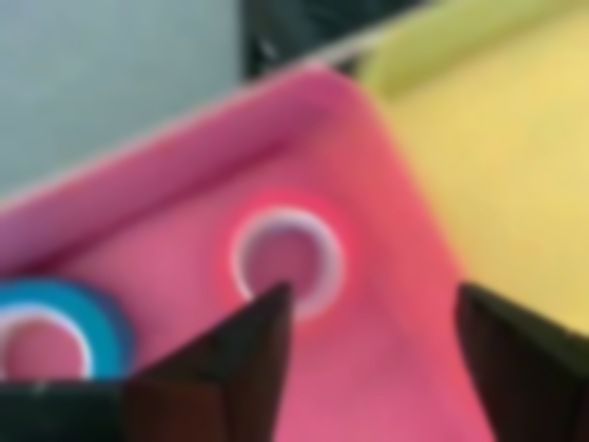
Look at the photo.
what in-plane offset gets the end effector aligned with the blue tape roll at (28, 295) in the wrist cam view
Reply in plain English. Before approaching the blue tape roll at (28, 295), the arm must first move 11.5 cm left and 1.3 cm down.
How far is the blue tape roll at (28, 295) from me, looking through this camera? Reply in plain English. The range from the camera to the blue tape roll at (28, 295) is 13.4 cm.
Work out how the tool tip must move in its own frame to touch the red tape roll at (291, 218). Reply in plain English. The hand-frame displacement from the fingertips to the red tape roll at (291, 218) is 2.8 cm left, 0.3 cm up and 5.6 cm forward.
